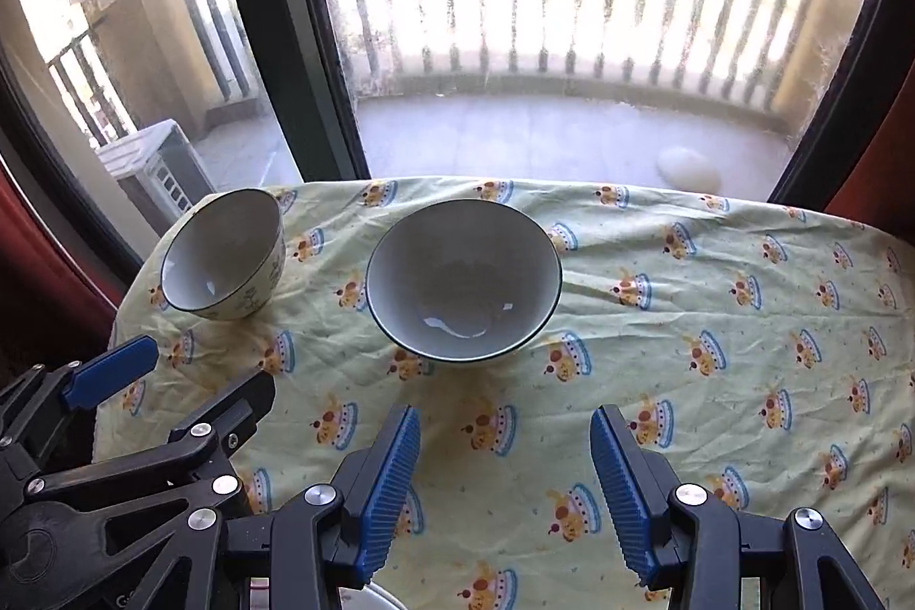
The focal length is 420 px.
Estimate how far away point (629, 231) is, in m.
0.368
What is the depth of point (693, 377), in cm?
29.8
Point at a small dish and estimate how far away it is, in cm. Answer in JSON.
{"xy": [464, 278], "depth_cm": 30.2}
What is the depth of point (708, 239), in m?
0.367
